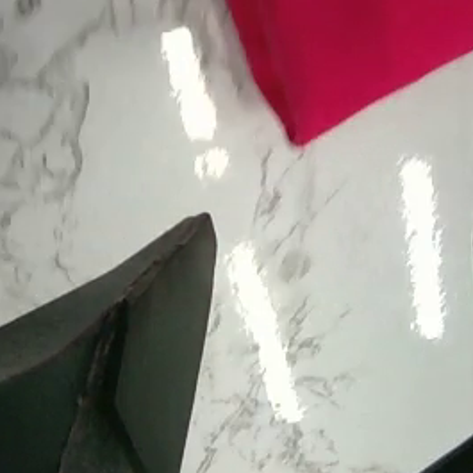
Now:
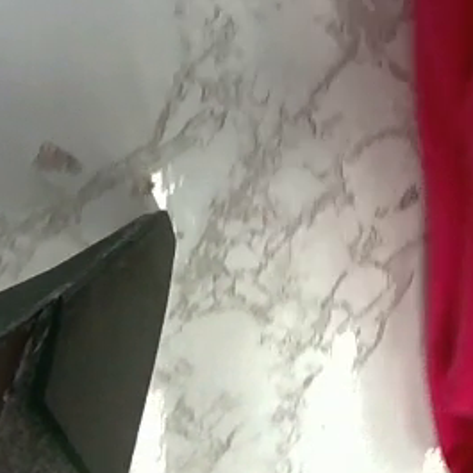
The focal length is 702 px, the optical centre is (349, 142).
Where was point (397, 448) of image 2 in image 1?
hidden
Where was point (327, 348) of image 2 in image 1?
[9, 183]
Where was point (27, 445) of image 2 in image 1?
on the gripper
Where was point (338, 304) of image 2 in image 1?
out of view
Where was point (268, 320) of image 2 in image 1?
out of view
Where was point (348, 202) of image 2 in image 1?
out of view
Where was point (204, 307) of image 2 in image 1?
out of view
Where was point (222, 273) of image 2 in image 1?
out of view
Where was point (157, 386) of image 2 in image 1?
out of view
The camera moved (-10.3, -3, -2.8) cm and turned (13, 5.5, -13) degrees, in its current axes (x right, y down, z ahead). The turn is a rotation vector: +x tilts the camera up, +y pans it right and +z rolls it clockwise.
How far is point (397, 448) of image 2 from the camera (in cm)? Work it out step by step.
Same point in image 1: hidden, so can't triangulate
Depth by eye ≈ 22.9 cm
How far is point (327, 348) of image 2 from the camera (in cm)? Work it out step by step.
Same point in image 1: (9, 183)
Lens distortion: small
With the camera's turn undone = (9, 183) rotated by (-13, -5.5, 13) degrees = (-109, 259)
Shift in x = -109 − 327 = -436 px
Pixels from centre = -109 − 349 = -458 px
Depth = (focal length × move right − pixels from centre × move ahead) ÷ shift = (702 × (-10.3) − (-458) × (-2.8)) ÷ (-436) = (-7230.6 − 1282.4) ÷ (-436) = -8513 ÷ (-436) = 19.5 cm
